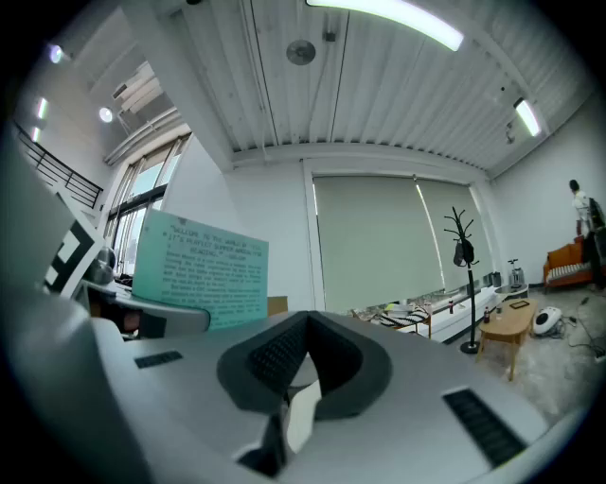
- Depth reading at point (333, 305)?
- 5.1 ft
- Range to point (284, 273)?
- 4.8 ft
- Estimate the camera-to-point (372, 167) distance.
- 6.1 ft
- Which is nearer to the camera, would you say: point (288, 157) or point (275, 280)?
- Point (275, 280)
